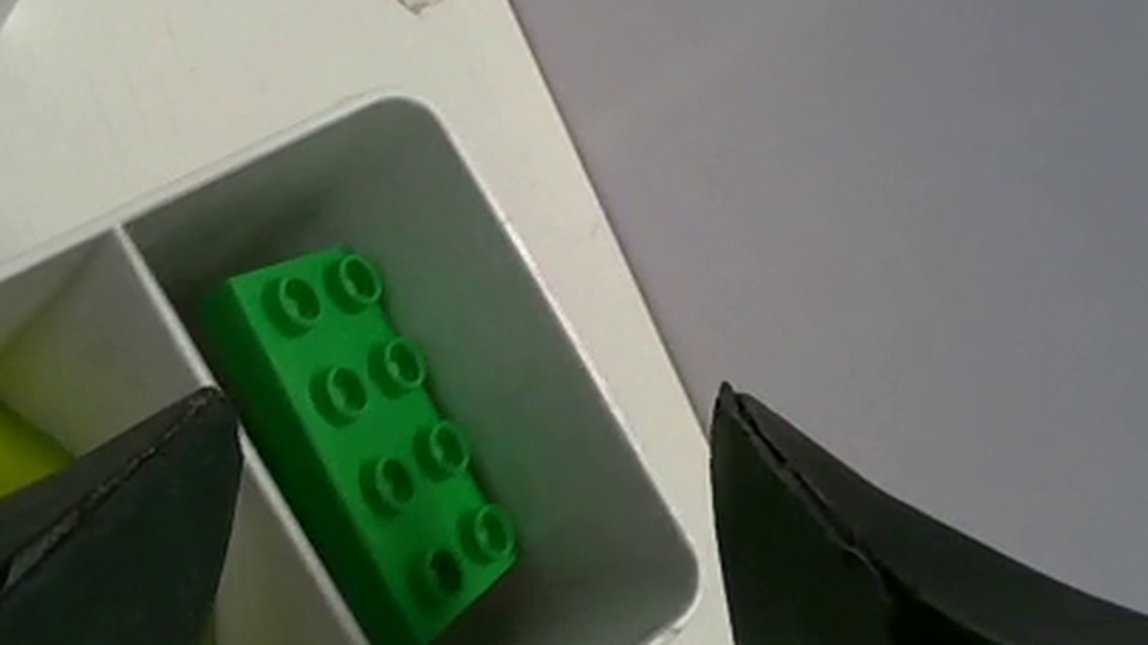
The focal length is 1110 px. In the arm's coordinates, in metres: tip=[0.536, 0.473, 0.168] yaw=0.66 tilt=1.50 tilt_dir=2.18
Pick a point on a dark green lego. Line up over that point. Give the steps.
Dark green lego: at (369, 462)
Spot straight below the gripper: (346, 488)
Gap right in the picture ≈ 0.002 m
Gap up in the picture ≈ 0.005 m
Picture right, in the arm's axes = (cos(yaw), sin(yaw)) = (cos(0.66), sin(0.66)) = (0.790, 0.613)
Picture up, in the arm's axes = (-sin(yaw), cos(yaw)) = (-0.613, 0.790)
Move = gap right · picture right + gap up · picture up = 0.002 · (0.790, 0.613) + 0.005 · (-0.613, 0.790) = (-0.001, 0.005) m
New position = tip + move = (0.536, 0.473) + (-0.001, 0.005) = (0.535, 0.478) m
Length of the move = √((-0.001)² + 0.005²) = 0.005 m
Lined up already (within 0.02 m)? 0.005 < 0.02, so yes
